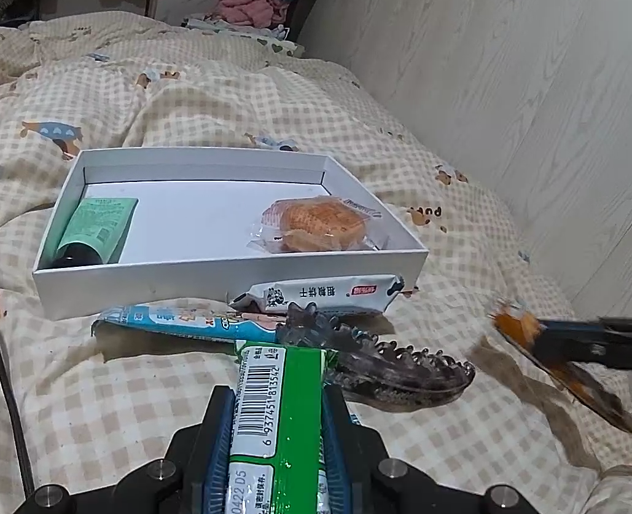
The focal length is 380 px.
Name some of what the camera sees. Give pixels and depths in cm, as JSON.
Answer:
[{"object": "wrapped cake", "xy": [316, 225], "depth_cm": 26.4}, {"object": "green tube", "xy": [97, 231], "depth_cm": 22.2}, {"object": "white shallow box", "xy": [162, 283], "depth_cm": 20.2}, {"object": "blue packet", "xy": [174, 323], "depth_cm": 15.3}, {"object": "green snack packet", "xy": [285, 437], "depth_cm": 9.7}, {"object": "white biscuit packet", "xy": [328, 296], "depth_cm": 19.9}]

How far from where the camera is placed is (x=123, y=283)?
0.192 meters

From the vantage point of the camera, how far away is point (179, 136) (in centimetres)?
38.8

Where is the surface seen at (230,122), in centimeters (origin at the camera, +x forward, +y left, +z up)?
(42.2, 9.8, 16.3)

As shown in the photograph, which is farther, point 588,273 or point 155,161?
point 588,273

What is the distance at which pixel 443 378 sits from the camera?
18.3 centimetres

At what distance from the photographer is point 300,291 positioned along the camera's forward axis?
7.74 inches

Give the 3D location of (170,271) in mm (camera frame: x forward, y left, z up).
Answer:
(201, 81, -7)

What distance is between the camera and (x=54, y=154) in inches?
11.31

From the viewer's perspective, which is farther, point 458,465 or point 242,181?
point 242,181

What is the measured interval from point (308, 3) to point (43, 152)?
161.0 centimetres

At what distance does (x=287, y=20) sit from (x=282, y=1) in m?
0.110

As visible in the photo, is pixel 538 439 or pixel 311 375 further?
pixel 538 439

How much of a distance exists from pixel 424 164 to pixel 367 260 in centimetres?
46.4

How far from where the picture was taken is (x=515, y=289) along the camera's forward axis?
51.9 cm

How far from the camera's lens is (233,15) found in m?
1.335

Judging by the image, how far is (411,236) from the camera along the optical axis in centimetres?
29.3

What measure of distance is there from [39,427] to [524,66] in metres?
0.941
